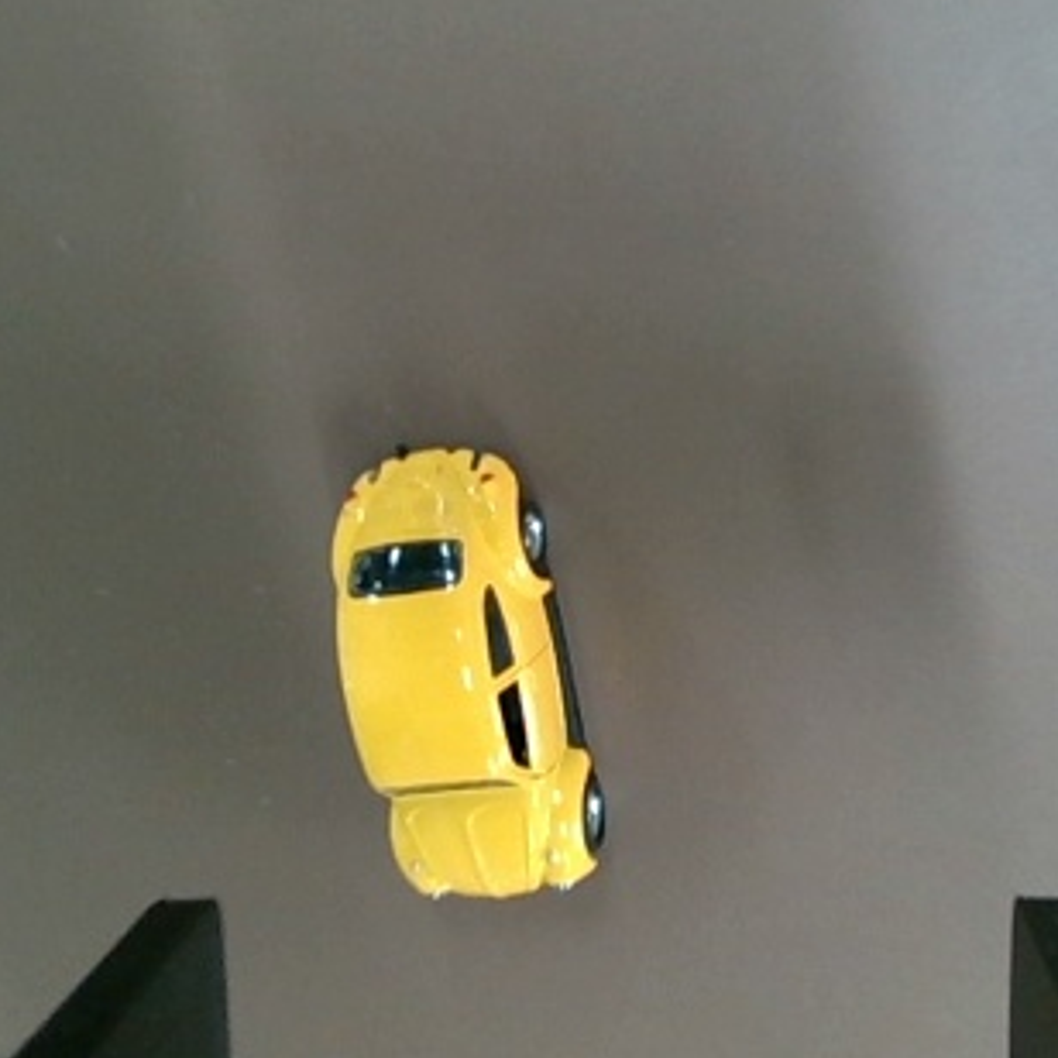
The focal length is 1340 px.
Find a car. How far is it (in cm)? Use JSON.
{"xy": [462, 699], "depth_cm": 27.8}
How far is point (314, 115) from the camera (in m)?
0.300
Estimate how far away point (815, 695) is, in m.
0.305
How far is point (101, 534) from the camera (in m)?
0.328
